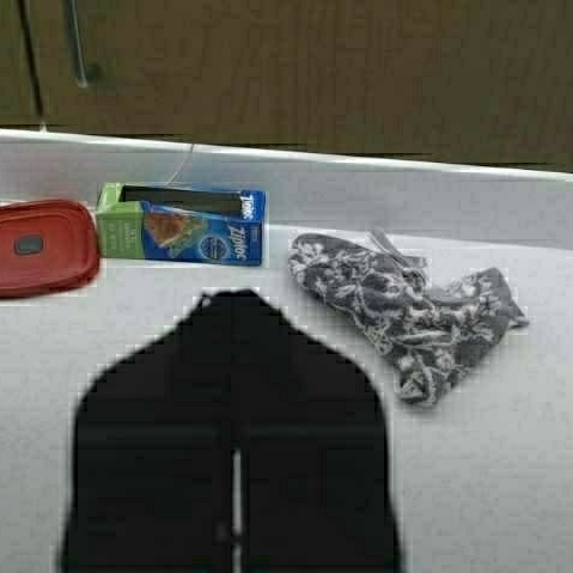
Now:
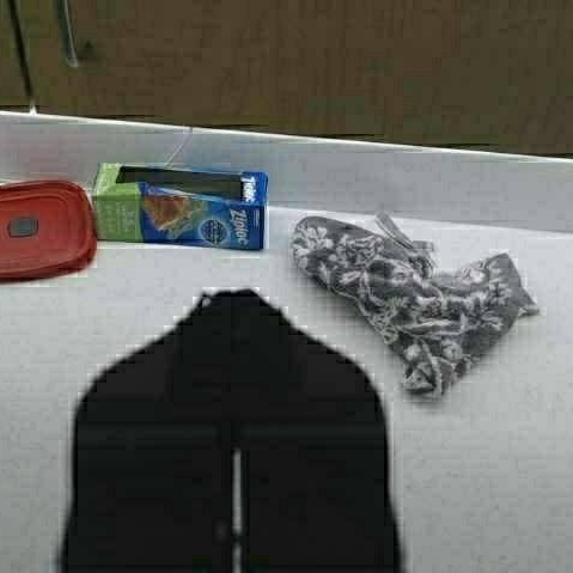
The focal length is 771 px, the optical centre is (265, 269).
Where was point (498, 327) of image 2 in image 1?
[488, 338]
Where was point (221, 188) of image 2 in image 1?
[221, 206]
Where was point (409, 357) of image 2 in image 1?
[403, 367]
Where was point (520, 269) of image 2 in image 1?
[510, 283]
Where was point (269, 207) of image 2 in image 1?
[268, 225]
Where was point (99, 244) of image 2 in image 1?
[102, 261]
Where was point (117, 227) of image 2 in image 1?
[120, 245]
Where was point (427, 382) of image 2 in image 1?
[420, 391]
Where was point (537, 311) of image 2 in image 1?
[527, 323]
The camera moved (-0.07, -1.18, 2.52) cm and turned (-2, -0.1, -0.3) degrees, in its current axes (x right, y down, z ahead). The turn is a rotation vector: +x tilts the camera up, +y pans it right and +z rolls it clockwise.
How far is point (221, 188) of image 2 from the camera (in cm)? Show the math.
Match in image 1: (221, 206)
Lens distortion: small
With the camera's turn undone = (221, 206) rotated by (2, 0.1, 0.3) degrees = (223, 179)
Disparity in y = 179 - 188 = -9 px, too small to triangulate
Depth by eye ~ 80.9 cm
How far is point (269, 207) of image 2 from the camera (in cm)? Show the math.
Match in image 1: (268, 225)
Lens distortion: small
With the camera's turn undone = (268, 225) rotated by (2, 0.1, 0.3) degrees = (270, 198)
Disparity in y = 198 - 207 = -9 px, too small to triangulate
Depth by eye ~ 88.2 cm
